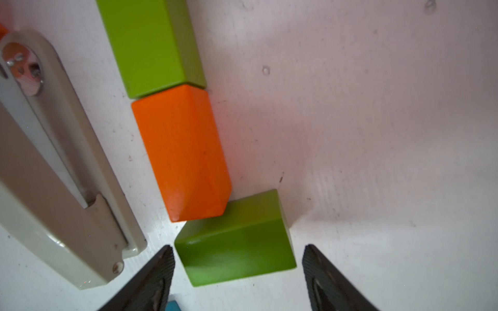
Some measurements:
What translation, sideways and vertical only, points the jaws at the stapler @ column 54, row 175? Roughly is fine. Answer in a sentence.
Jog 10 cm left and 4 cm up.
